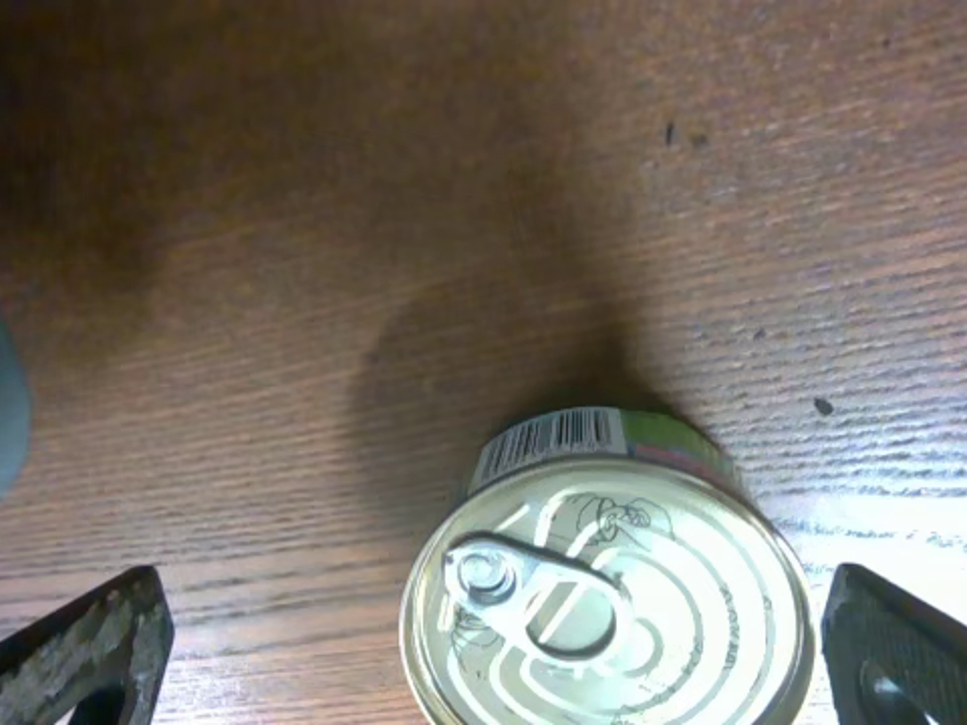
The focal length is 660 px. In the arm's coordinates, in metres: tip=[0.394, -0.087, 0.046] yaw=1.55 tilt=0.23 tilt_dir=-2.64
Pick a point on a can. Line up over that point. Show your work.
Can: at (603, 605)
Where the gripper would land: (516, 525)
Error right in the image ~ 0.016 m
Error up in the image ~ -0.016 m
Image right, in the arm's axes = (cos(yaw), sin(yaw)) = (cos(1.55), sin(1.55)) = (0.021, 1.000)
Image up, in the arm's axes = (-sin(yaw), cos(yaw)) = (-1.000, 0.021)
Move = error right * image right + error up * image up = 0.016 * (0.021, 1.000) + (-0.016) * (-1.000, 0.021) = (0.016, 0.016) m
Target = tip + move = (0.394, -0.087) + (0.016, 0.016) = (0.410, -0.071) m
Distance to move = sqrt(0.016**2 + 0.016**2) = 0.023 m
Lined up before the move (within 0.02 m)? 0.023 >= 0.02, so no
